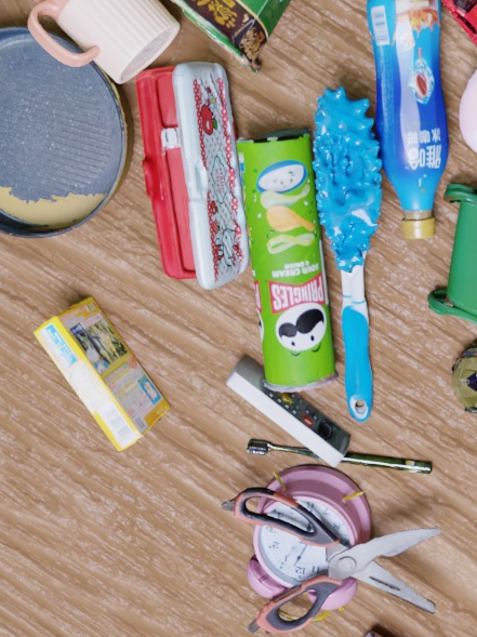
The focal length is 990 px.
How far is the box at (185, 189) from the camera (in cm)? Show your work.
Edge pixels: (179, 64), (209, 289)
Actual span parallel to the image plane ≈ 20.6 cm
Span in pixels = √((209 - 179)² + (289 - 64)²) = 227 px
Distance from the camera = focal length · actual span / span in pixels = 990 · 20.6 / 227 = 89.8 cm
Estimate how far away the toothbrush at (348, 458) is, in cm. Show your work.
Edge pixels: (246, 446), (433, 467)
Actual span parallel to the image plane ≈ 18.6 cm
Span in pixels = √((433 - 246)² + (467 - 446)²) = 188 px
Distance from the camera = focal length · actual span / span in pixels = 990 · 18.6 / 188 = 97.9 cm
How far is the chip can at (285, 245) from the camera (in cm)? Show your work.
Edge pixels: (272, 133), (302, 390)
Actual span parallel to the image plane ≈ 24.0 cm
Span in pixels = √((302 - 272)² + (390 - 133)²) = 259 px
Distance from the camera = focal length · actual span / span in pixels = 990 · 24.0 / 259 = 91.7 cm
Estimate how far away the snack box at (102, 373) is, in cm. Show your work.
Edge pixels: (60, 313), (146, 432)
Actual span parallel to the image plane ≈ 14.1 cm
Span in pixels = √((146 - 60)² + (432 - 313)²) = 147 px
Distance from the camera = focal length · actual span / span in pixels = 990 · 14.1 / 147 = 95.0 cm
